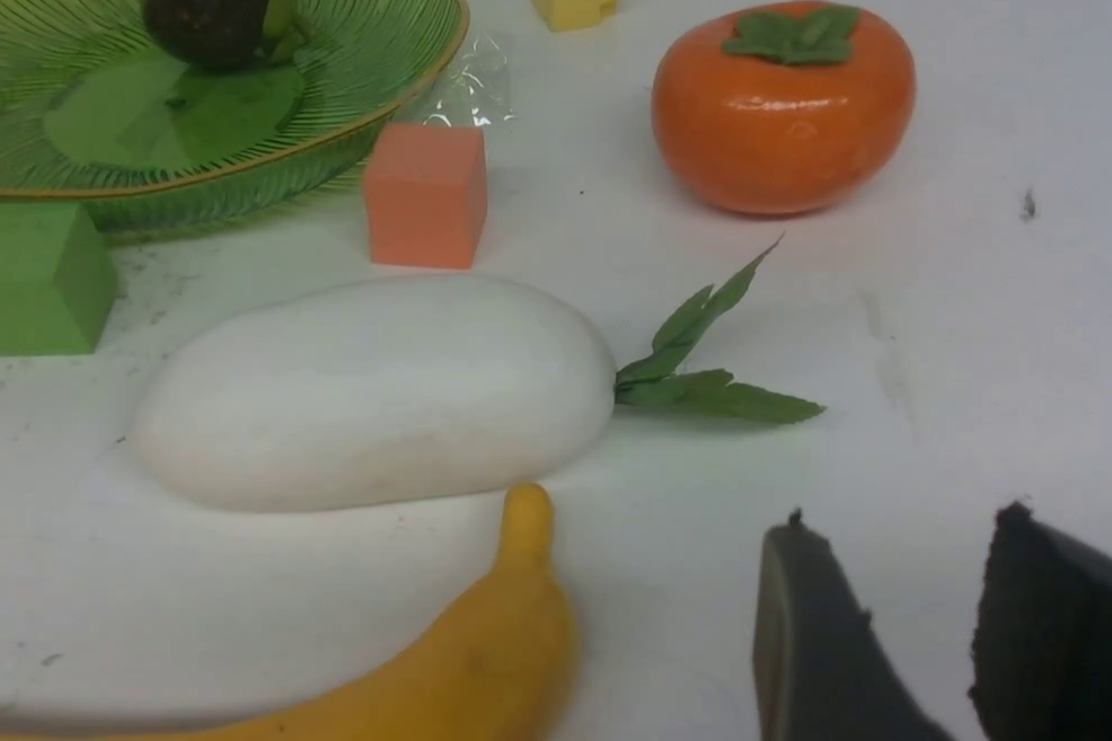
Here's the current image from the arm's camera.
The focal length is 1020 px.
To fit around the persimmon at <784, 90>, the fingers should spread 8.5 centimetres.
Out of the banana and the persimmon at <784, 90>, closest to the camera is the banana.
